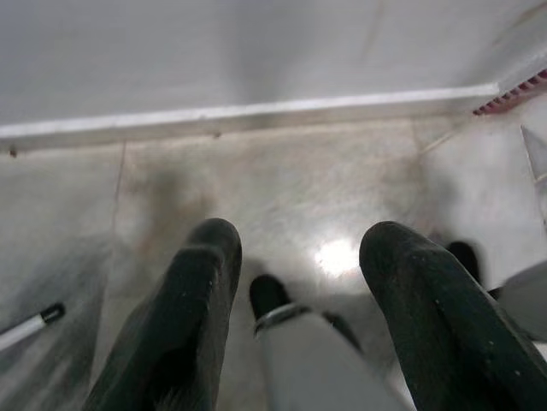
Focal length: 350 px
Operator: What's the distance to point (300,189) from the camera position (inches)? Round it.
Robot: I'd estimate 26 inches.
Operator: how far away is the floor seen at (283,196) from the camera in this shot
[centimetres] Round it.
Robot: Roughly 67 centimetres.
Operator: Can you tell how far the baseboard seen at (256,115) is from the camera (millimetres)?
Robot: Roughly 587 millimetres from the viewpoint.
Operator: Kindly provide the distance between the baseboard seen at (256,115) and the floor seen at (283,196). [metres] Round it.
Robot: They're about 0.17 metres apart.
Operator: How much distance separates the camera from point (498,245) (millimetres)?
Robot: Maybe 670 millimetres.
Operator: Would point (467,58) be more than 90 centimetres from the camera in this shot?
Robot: no
